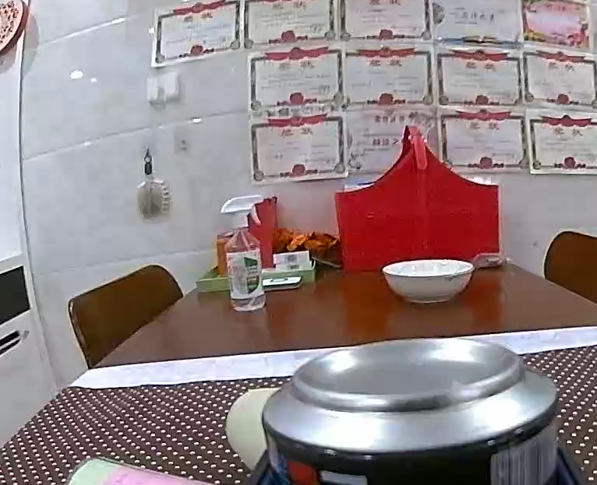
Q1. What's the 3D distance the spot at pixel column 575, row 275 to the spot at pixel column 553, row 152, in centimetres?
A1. 48.0 centimetres

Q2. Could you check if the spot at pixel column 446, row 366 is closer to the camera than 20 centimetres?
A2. yes

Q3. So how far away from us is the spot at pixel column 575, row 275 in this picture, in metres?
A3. 1.058 metres

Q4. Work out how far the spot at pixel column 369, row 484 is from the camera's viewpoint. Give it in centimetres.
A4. 6.9 centimetres

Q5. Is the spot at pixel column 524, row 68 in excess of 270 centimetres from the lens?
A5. no

